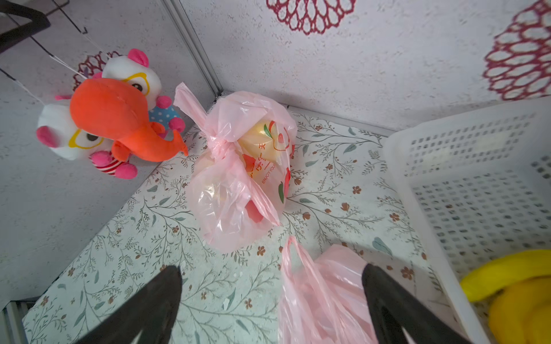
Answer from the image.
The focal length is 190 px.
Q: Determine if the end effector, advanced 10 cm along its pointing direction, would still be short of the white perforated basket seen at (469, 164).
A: Yep.
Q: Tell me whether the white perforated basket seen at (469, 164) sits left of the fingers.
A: Nope.
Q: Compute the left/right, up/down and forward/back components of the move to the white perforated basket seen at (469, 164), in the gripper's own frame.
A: Right: 33.7 cm, then down: 5.4 cm, then forward: 24.1 cm.
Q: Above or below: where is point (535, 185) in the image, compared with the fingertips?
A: Above.
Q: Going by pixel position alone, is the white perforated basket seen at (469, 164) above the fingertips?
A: Yep.
